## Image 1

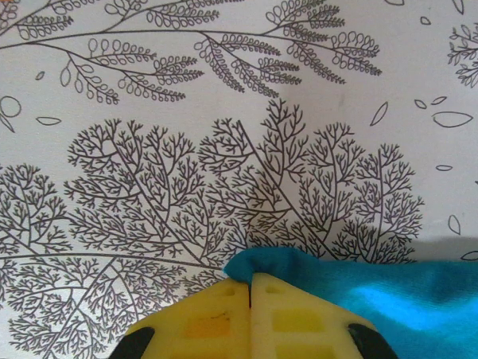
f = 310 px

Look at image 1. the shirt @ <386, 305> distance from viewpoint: 9 cm
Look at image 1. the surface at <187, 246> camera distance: 9 cm
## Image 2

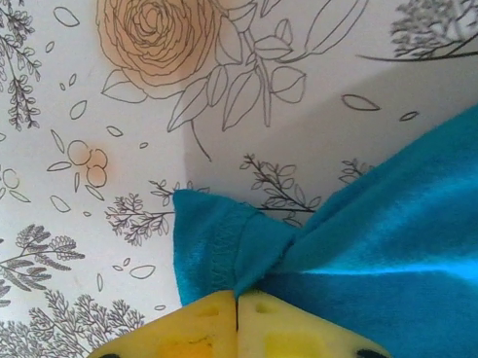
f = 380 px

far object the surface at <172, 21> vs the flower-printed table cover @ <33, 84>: the flower-printed table cover @ <33, 84>
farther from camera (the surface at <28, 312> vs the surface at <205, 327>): the surface at <28, 312>
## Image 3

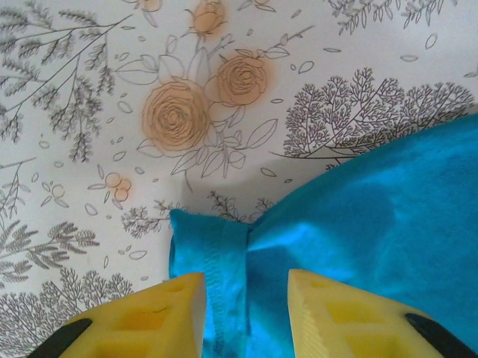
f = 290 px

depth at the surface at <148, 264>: 17 cm
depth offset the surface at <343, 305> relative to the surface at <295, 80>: -8 cm
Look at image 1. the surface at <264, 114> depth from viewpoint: 9 cm
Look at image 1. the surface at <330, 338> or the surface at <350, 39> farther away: the surface at <350, 39>
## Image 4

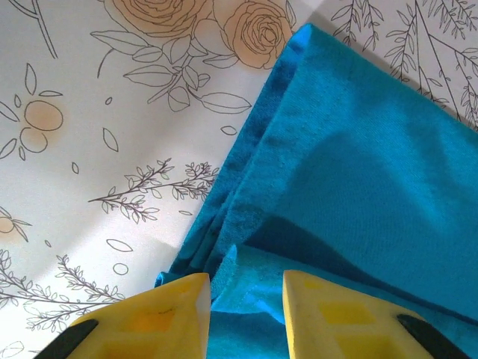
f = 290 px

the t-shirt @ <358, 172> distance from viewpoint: 13 cm
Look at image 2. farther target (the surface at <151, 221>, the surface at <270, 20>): the surface at <151, 221>
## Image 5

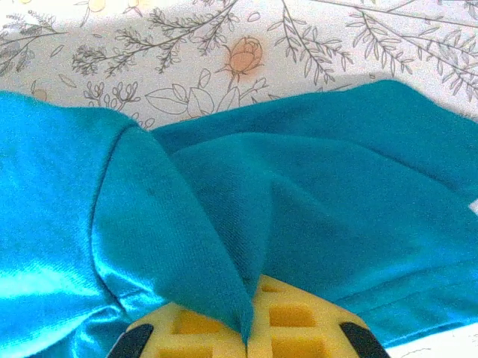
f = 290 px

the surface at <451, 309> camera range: 14 cm
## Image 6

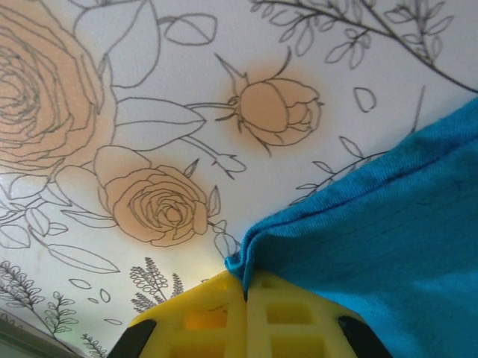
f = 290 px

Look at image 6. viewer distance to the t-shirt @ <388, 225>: 8 cm
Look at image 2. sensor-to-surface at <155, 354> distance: 7 cm
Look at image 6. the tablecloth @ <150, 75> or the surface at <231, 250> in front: the tablecloth @ <150, 75>
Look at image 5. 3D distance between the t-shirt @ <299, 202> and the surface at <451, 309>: 9 cm
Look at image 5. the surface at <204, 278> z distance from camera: 8 cm
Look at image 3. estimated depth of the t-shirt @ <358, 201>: 14 cm
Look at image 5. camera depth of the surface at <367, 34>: 14 cm
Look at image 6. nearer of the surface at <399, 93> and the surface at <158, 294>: the surface at <399, 93>
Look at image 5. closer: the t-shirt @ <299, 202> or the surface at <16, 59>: the t-shirt @ <299, 202>
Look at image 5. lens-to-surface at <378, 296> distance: 14 cm
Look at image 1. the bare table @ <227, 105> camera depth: 9 cm
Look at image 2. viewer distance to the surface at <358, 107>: 9 cm
